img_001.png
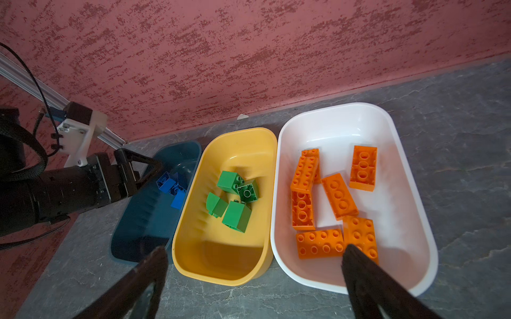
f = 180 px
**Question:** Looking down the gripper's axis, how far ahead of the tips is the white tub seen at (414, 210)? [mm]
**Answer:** 82

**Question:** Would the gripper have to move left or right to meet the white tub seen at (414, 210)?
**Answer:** right

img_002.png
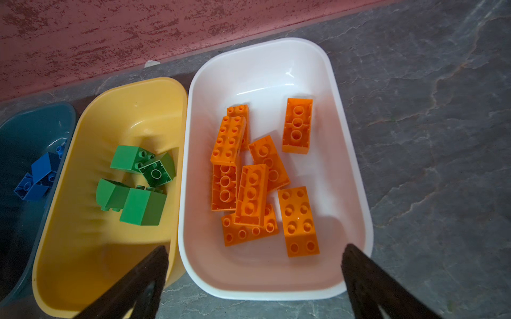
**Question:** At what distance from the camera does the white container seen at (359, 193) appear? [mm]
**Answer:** 144

